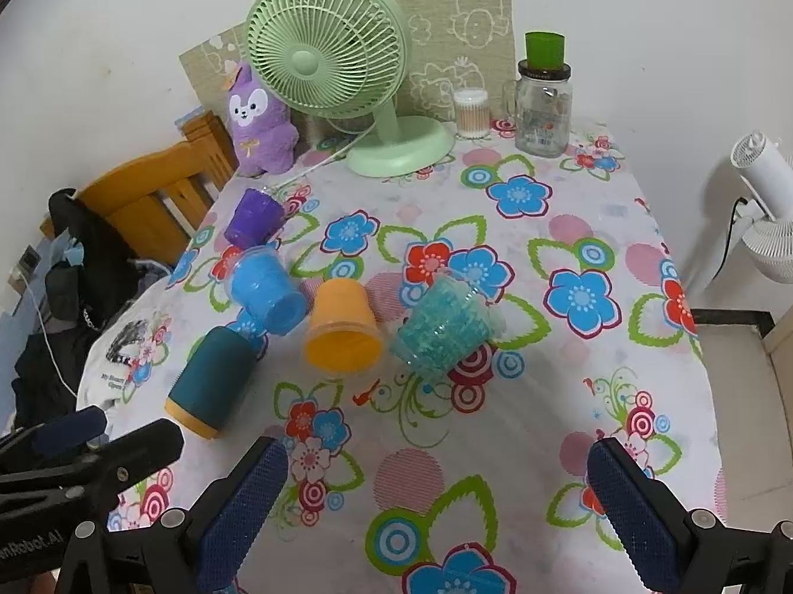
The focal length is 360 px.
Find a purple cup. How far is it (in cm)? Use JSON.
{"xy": [254, 218], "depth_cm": 42.3}
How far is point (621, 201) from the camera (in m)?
0.410
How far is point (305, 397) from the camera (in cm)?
33.2
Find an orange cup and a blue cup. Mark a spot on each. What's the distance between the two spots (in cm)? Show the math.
Orange cup: pixel (342, 327), depth ~ 27.9 cm
Blue cup: pixel (266, 292), depth ~ 33.7 cm
Difference in the image plane ~ 10.6 cm
Depth difference = 33.7 - 27.9 = 5.8 cm
Total distance = sqrt(difference in the image plane**2 + depth difference**2) = sqrt(10.6**2 + 5.8**2) = 12.1 cm
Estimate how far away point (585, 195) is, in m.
0.422
